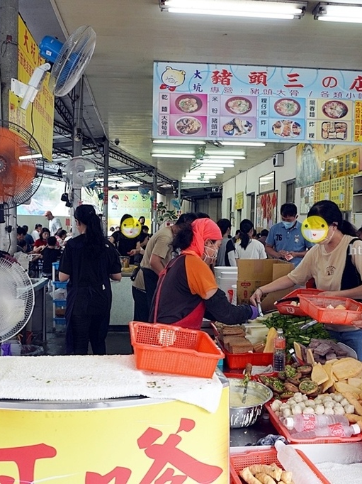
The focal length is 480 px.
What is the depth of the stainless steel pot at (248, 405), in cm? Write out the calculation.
Opposite edges: (239, 378), (239, 428)
Real span ≈ 23.8 cm
Span in the image = 428 - 378 = 50 px
Distance = focal length · real span / span in the image = 480 · 23.8 / 50 = 228.5 cm
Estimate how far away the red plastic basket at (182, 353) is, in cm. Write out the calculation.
Opposite edges: (131, 345), (224, 355)
Real span ≈ 31.7 cm
Span in the image = √((224 - 131)² + (355 - 345)²) = 94 px
Distance = focal length · real span / span in the image = 480 · 31.7 / 94 = 161.9 cm
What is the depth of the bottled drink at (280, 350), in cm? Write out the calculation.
Opposite edges: (281, 329), (278, 372)
Real span ≈ 25.7 cm
Span in the image = √((281 - 278)² + (372 - 329)²) = 43 px
Distance = focal length · real span / span in the image = 480 · 25.7 / 43 = 286.9 cm
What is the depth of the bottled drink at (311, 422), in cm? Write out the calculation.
Opposite edges: (283, 424), (348, 421)
Real span ≈ 28.6 cm
Span in the image = √((348 - 283)² + (424 - 421)²) = 65 px
Distance = focal length · real span / span in the image = 480 · 28.6 / 65 = 211.2 cm
